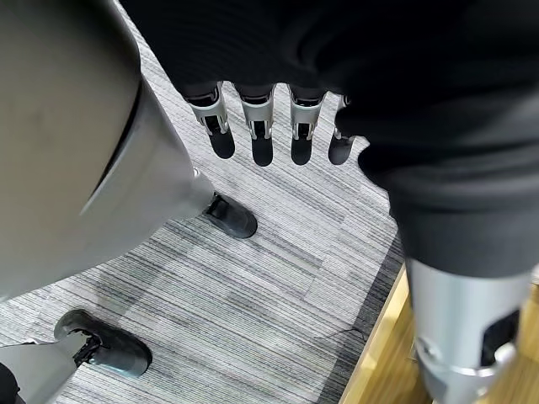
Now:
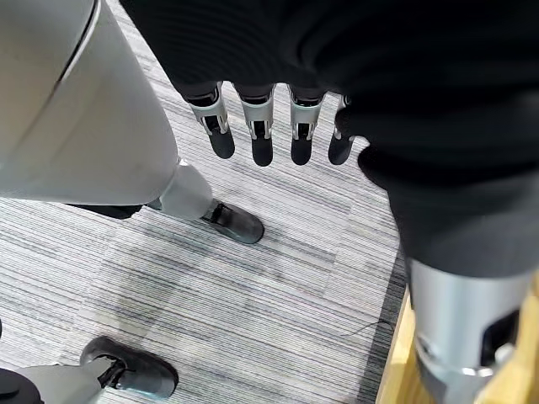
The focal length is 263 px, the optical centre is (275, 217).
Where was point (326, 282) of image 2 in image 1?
[309, 286]
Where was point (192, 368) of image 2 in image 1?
[166, 350]
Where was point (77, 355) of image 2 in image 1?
[51, 324]
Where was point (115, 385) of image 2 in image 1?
[89, 360]
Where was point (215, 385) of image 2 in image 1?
[187, 369]
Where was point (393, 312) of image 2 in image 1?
[366, 322]
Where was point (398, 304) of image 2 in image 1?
[373, 315]
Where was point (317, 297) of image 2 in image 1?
[298, 299]
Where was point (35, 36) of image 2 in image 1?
moved
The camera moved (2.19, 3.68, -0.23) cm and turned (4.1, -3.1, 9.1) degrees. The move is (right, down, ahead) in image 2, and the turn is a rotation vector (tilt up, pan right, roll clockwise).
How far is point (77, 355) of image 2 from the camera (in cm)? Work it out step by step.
Same point in image 1: (51, 324)
Lens distortion: small
With the camera's turn undone = (51, 324) rotated by (-4.1, 3.1, -9.1) degrees = (88, 375)
Parallax in y = 375 - 355 = 20 px
Pixels from centre = 375 - 217 = 158 px
Depth = (focal length · move down - pixels from centre · move ahead) / parallax = (263 · 3.68 - 158 · (-0.23)) / 20 = (967.84 - (-36.34)) / 20 = 1004.18 / 20 = 50.2 cm
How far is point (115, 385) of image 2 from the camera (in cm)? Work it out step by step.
Same point in image 1: (89, 360)
Lens distortion: small
With the camera's turn undone = (89, 360) rotated by (-4.1, 3.1, -9.1) degrees = (128, 407)
Parallax in y = 407 - 385 = 22 px
Pixels from centre = 407 - 217 = 190 px
Depth = (focal length · move down - pixels from centre · move ahead) / parallax = (263 · 3.68 - 190 · (-0.23)) / 22 = (967.84 - (-43.7)) / 22 = 1011.54 / 22 = 46.0 cm
